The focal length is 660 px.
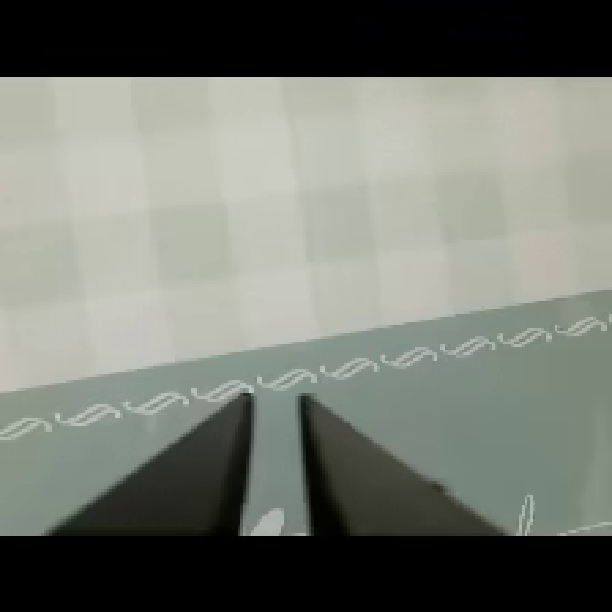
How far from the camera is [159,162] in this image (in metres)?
0.342

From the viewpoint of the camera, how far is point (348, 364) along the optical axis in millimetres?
361

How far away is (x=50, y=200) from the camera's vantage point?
0.333m

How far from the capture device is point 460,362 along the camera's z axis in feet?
1.220

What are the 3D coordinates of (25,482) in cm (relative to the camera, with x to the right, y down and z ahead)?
(-13.1, 8.4, 33.0)

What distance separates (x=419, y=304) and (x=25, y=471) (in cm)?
22.6

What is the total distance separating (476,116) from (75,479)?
295 mm

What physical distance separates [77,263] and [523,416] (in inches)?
10.28

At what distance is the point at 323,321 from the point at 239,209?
76 mm

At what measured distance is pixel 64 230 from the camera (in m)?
0.334

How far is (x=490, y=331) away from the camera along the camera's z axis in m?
0.375

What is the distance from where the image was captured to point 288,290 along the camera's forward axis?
13.96 inches

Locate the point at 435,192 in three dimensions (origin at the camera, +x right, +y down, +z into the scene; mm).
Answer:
(84, -70, 369)

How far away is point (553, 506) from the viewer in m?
0.381

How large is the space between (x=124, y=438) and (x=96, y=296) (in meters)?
0.075

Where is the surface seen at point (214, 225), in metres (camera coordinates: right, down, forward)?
(-0.037, -0.048, 0.347)

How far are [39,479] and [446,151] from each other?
11.03 inches

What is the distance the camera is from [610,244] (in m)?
0.388
